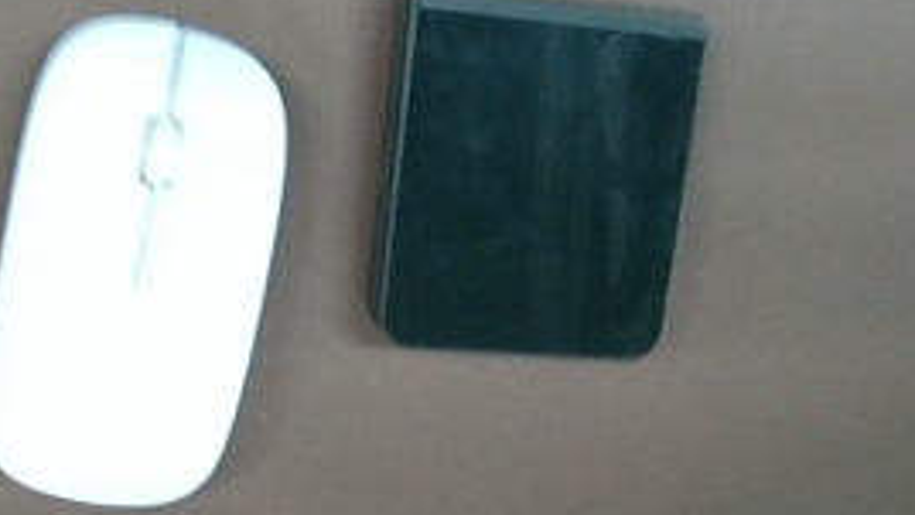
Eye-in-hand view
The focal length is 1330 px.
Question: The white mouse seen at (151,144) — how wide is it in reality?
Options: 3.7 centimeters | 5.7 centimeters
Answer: 5.7 centimeters

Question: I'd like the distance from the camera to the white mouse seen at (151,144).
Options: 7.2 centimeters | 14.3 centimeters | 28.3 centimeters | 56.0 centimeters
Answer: 28.3 centimeters

